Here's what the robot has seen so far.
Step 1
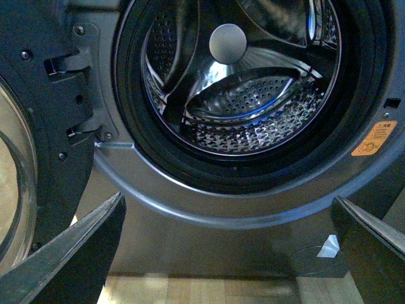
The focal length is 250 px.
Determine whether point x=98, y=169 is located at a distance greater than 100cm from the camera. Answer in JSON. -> {"answer": false}
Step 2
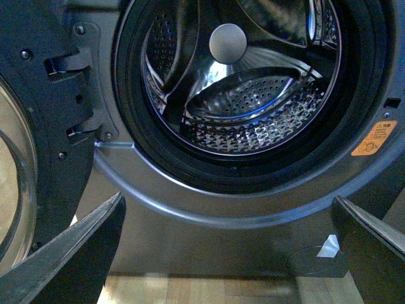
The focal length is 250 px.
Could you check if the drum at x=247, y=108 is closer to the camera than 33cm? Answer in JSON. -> {"answer": false}
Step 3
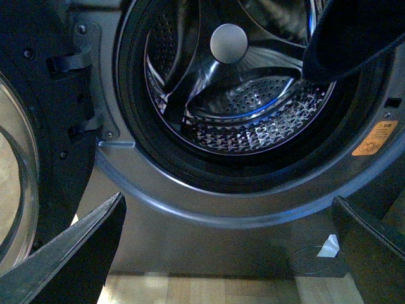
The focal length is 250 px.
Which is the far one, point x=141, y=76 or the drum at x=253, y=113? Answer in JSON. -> {"answer": "drum at x=253, y=113"}
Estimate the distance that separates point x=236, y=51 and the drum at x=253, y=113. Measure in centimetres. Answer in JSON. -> {"answer_cm": 19.8}
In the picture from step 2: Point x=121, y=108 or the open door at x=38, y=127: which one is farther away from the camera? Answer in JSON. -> {"answer": "point x=121, y=108"}
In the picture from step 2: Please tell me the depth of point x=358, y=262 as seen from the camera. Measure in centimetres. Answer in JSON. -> {"answer_cm": 8.3}
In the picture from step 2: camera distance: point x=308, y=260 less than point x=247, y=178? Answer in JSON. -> {"answer": false}
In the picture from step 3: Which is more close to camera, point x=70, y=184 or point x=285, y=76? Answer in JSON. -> {"answer": "point x=70, y=184"}
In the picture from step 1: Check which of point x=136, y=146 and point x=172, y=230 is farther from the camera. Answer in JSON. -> {"answer": "point x=172, y=230"}
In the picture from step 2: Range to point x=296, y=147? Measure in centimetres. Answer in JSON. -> {"answer_cm": 47.9}
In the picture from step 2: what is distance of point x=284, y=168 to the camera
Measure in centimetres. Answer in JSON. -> {"answer_cm": 46.3}
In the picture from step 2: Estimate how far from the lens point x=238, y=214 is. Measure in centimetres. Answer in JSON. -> {"answer_cm": 49.8}
